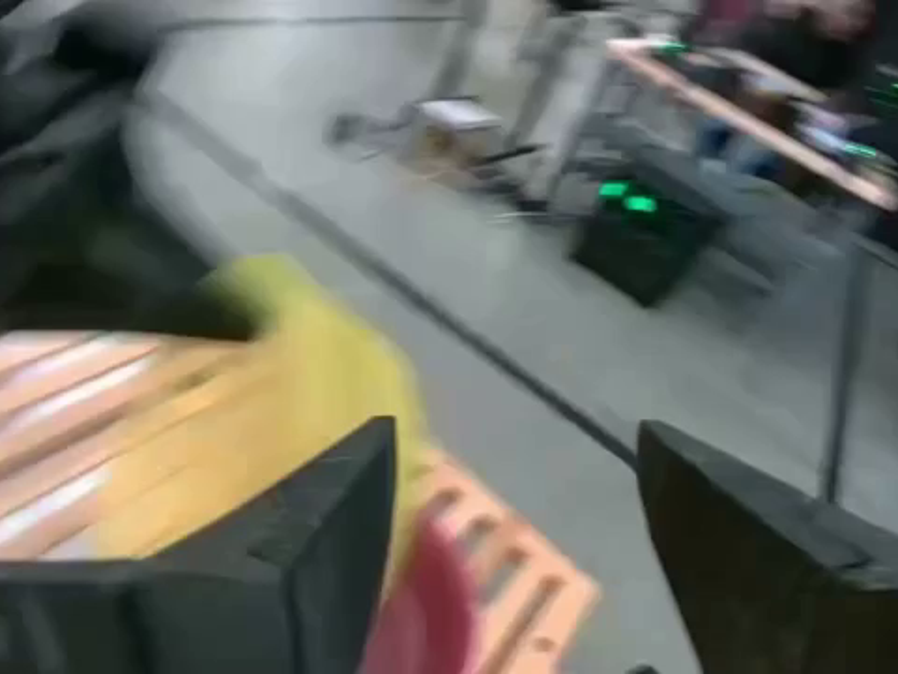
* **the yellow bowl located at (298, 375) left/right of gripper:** left
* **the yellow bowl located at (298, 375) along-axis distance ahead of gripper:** 0.080 meters
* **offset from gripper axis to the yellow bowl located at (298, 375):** 0.064 meters to the left, then 0.023 meters down
